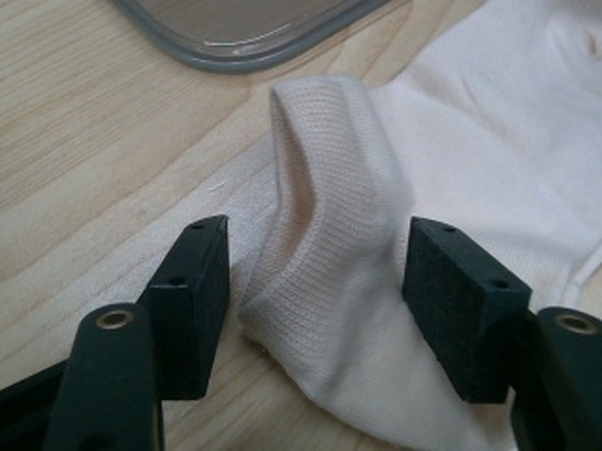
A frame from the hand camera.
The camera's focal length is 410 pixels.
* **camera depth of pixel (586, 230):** 128 mm
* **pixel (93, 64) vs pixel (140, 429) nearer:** pixel (140, 429)
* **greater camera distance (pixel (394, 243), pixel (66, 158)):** pixel (66, 158)
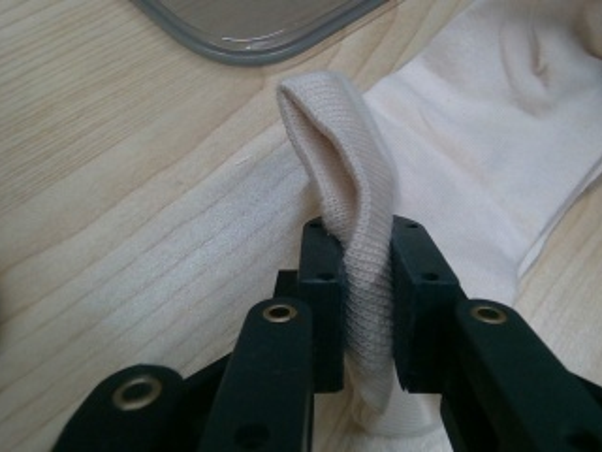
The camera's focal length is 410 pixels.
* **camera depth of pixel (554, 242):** 140 mm
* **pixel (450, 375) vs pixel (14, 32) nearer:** pixel (450, 375)
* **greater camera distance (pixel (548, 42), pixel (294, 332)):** pixel (548, 42)
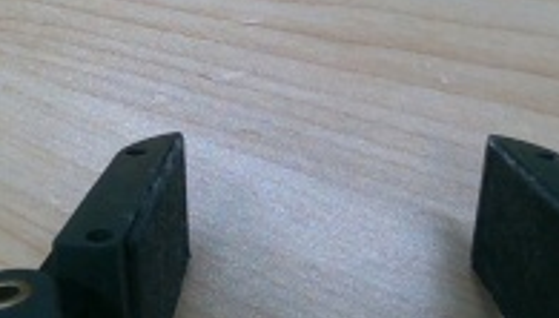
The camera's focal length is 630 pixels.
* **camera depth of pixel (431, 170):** 115 mm
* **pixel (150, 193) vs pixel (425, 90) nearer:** pixel (150, 193)
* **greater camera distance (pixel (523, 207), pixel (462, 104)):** pixel (462, 104)
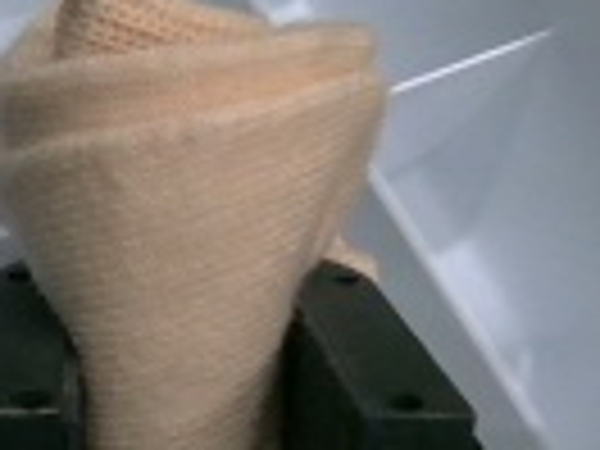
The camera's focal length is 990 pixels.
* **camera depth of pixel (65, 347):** 84 mm
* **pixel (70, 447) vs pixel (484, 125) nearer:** pixel (70, 447)
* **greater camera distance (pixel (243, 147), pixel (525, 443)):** pixel (525, 443)
